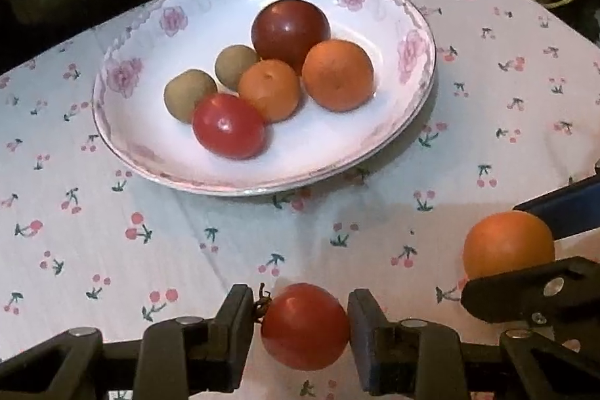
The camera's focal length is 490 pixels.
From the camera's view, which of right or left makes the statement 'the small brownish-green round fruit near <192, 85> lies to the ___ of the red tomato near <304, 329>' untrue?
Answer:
right
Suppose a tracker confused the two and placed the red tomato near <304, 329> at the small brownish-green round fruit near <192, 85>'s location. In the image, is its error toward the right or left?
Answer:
left
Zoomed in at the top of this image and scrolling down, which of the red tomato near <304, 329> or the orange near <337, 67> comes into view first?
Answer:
the orange
